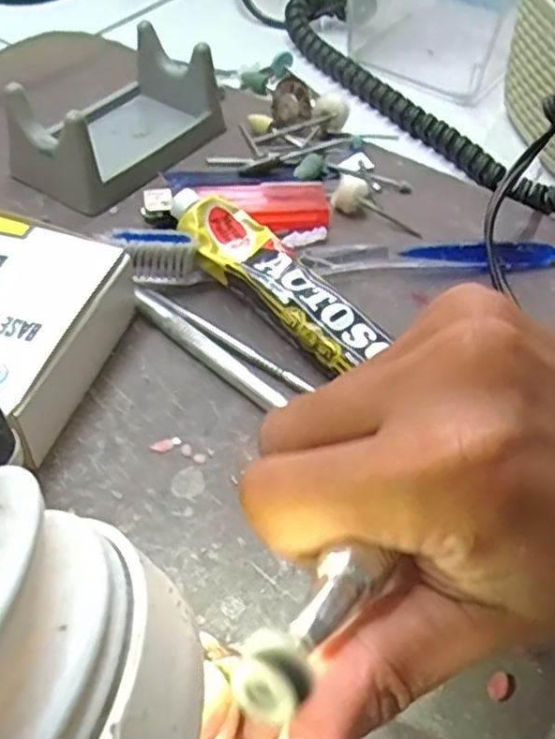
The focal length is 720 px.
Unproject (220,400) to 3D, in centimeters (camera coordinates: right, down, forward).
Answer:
(-2.0, 1.1, 25.2)

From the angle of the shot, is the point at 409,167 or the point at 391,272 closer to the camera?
the point at 391,272

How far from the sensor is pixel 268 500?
15.1 cm

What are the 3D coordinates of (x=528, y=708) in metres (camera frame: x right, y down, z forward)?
(0.067, 0.090, 0.186)

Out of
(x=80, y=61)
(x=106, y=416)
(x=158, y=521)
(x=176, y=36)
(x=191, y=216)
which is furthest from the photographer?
(x=176, y=36)

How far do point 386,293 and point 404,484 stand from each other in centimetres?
16.9

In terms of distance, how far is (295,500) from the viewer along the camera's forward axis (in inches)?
5.76

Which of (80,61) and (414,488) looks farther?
(80,61)

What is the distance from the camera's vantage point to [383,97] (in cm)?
38.7

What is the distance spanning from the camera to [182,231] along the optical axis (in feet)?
0.916

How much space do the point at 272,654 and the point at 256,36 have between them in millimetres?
486

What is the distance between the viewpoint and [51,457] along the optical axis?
23.2 cm

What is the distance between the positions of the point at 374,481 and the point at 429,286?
6.90 inches

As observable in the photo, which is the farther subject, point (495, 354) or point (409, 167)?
point (409, 167)

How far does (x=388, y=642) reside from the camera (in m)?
0.136

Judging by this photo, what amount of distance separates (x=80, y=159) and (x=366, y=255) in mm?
127

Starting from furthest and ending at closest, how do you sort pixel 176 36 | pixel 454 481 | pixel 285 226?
1. pixel 176 36
2. pixel 285 226
3. pixel 454 481

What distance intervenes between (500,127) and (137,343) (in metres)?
0.241

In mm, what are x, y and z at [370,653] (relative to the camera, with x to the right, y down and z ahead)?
(17, 53, 132)

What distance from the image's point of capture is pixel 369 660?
13.0cm

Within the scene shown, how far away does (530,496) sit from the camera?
134 millimetres

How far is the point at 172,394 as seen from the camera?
25.2 cm
